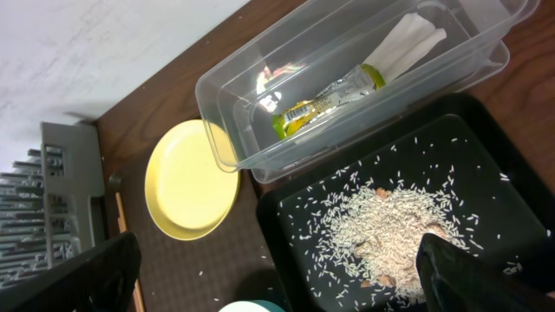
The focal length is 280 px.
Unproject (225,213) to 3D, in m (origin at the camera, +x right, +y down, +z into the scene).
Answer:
(-0.069, 0.083, 0.398)

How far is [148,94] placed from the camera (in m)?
0.54

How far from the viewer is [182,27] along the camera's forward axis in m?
0.47

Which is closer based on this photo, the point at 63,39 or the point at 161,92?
the point at 63,39

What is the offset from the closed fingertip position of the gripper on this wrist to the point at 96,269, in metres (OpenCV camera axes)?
(-0.047, -0.004, -0.021)

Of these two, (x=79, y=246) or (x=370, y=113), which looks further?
(x=79, y=246)

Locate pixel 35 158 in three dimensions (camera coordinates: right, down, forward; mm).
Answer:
(-465, 7, 542)

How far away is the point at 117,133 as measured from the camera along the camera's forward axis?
0.56 meters

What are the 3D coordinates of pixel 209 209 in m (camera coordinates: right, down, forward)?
(-0.100, 0.083, 0.427)

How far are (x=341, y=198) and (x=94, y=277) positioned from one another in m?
0.30

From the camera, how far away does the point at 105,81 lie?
516 mm

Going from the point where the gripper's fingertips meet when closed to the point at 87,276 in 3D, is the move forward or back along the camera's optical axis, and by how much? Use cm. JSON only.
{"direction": "back", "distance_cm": 2.4}

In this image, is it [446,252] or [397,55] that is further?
[397,55]

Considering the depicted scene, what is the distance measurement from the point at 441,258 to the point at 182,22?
1.619ft

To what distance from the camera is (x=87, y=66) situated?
18.58 inches

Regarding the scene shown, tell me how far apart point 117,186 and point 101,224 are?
0.07m

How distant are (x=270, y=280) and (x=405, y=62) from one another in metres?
0.31

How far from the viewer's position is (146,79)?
548 mm

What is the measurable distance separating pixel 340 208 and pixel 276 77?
20.4cm

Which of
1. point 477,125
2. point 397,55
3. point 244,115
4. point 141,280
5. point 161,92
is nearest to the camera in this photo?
point 477,125

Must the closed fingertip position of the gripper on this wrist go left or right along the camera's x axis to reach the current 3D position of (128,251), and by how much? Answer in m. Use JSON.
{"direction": "left", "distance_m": 0.046}

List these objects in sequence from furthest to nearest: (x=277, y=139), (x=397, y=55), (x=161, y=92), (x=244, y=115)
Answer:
1. (x=161, y=92)
2. (x=244, y=115)
3. (x=277, y=139)
4. (x=397, y=55)

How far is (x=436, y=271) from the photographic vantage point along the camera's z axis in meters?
0.08

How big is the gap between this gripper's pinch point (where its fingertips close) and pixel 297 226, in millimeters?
277

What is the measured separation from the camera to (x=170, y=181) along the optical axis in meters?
0.47

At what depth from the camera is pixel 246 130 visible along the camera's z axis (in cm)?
41.9

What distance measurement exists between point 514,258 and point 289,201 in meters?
0.24
